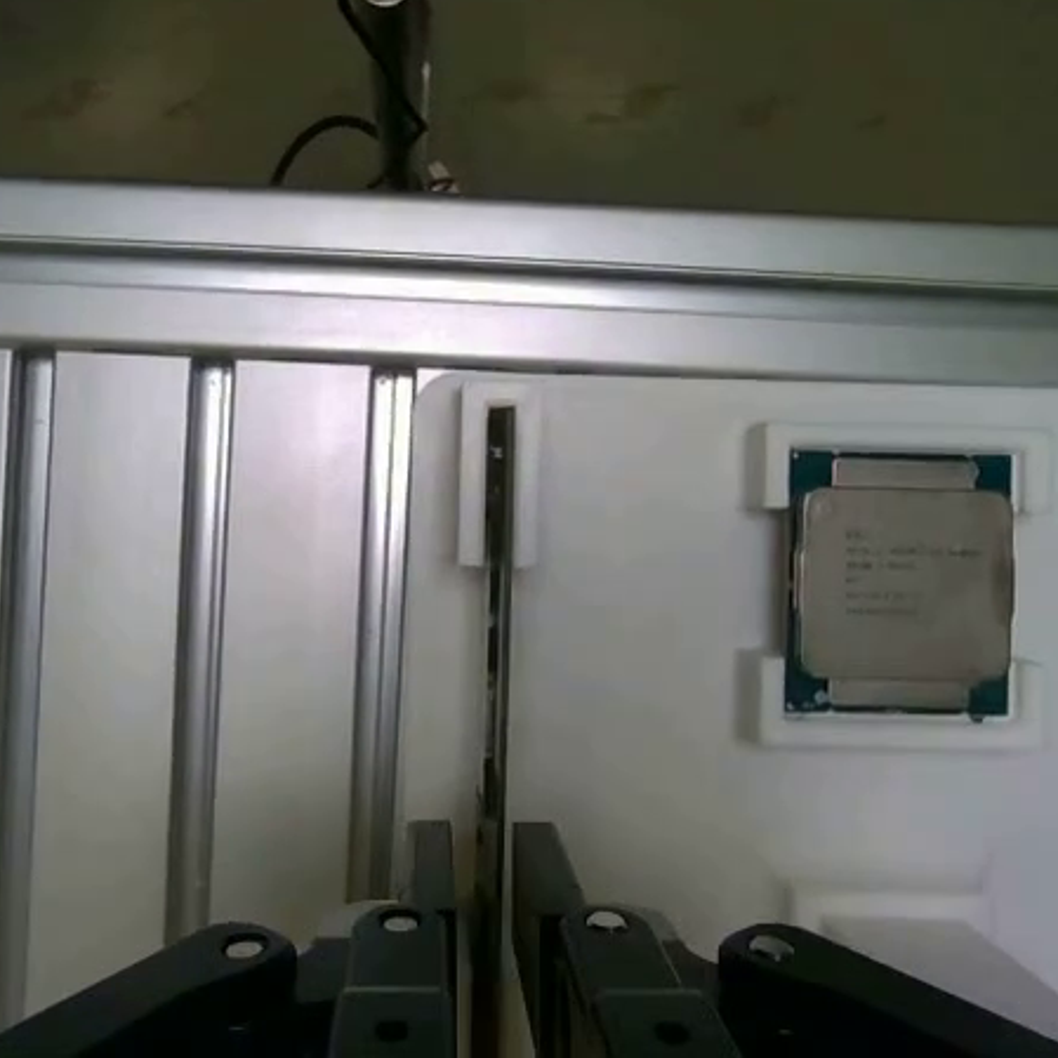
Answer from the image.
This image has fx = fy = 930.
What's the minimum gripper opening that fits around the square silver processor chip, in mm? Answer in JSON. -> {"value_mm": 41}
